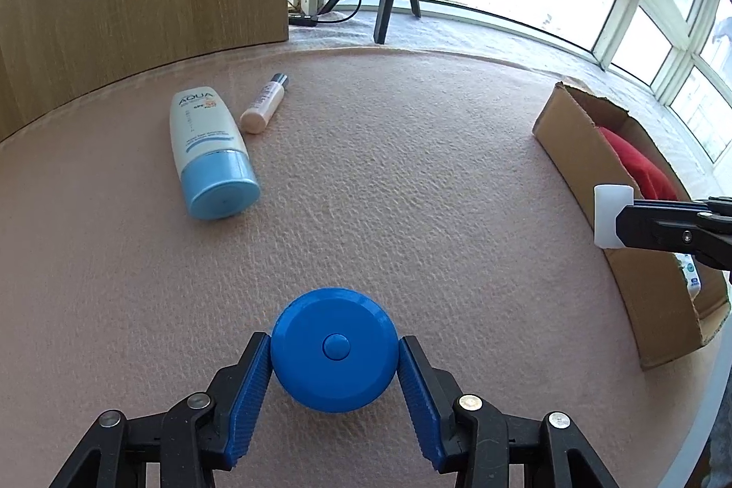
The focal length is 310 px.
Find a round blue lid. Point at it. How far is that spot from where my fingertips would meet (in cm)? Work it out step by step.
Where the fingertips would meet: at (334, 339), depth: about 13.1 cm
Round blue lid: at (334, 343), depth: about 11.3 cm
Forward = object depth - fingertip depth = 11.3 - 13.1 = -1.8 cm
Right of the fingertips: about 0.0 cm
Down from the fingertips: about -0.3 cm
Straight-line distance = sqrt(forward^2 + right^2 + down^2) = sqrt((-1.8)^2 + 0.0^2 + (-0.3)^2) = 1.8 cm
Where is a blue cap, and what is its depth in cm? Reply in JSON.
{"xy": [220, 185], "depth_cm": 15.8}
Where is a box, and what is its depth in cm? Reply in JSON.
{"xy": [575, 111], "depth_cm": 19.0}
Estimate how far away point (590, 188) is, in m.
0.196
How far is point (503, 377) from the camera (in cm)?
14.3
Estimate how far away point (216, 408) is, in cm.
7.4
